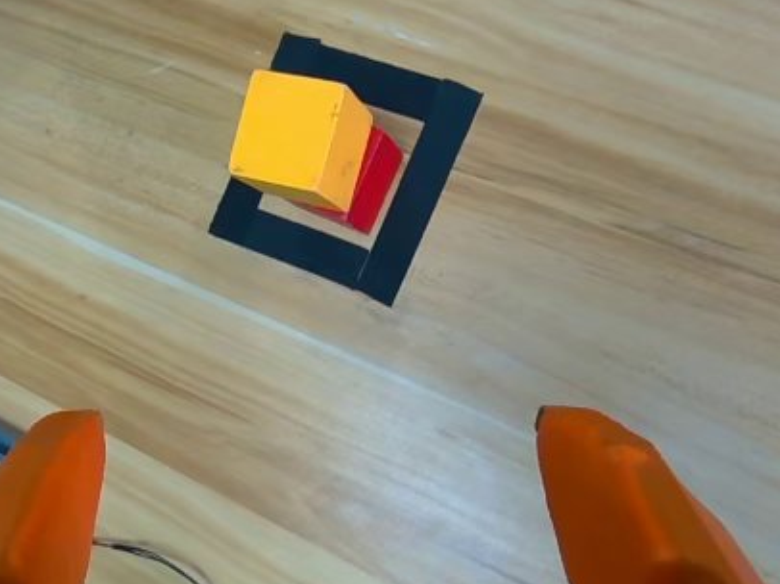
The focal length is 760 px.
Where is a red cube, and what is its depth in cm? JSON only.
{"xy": [383, 156], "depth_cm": 32.3}
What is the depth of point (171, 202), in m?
0.39
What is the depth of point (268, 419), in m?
0.37
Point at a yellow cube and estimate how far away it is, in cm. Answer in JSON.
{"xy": [302, 135], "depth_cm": 27.8}
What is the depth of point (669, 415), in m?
0.31
